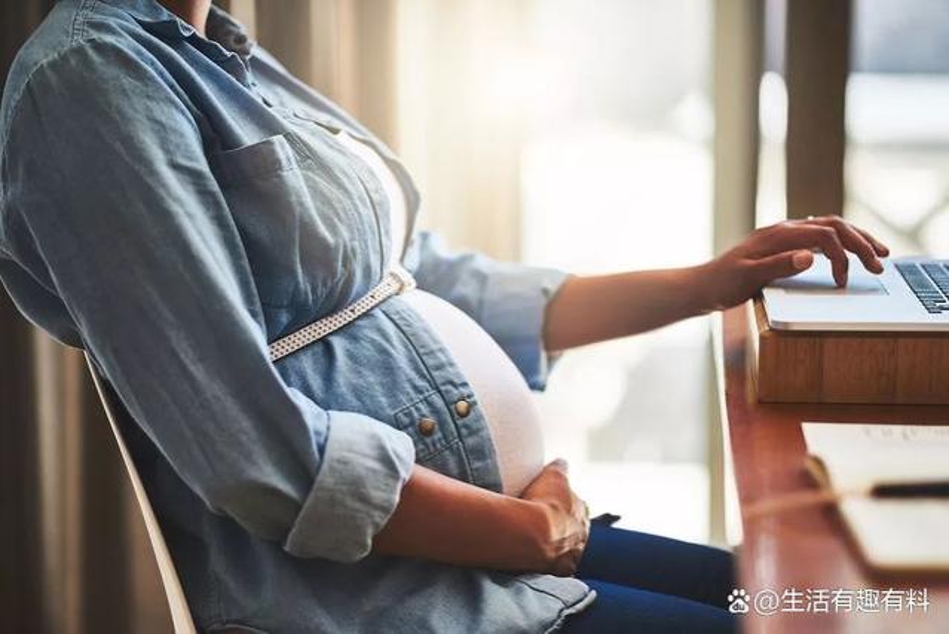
What distance separates the shirt cuff at <352, 489> from the camera? Round it. Spell it out.
Answer:
one hundred sixty-five centimetres
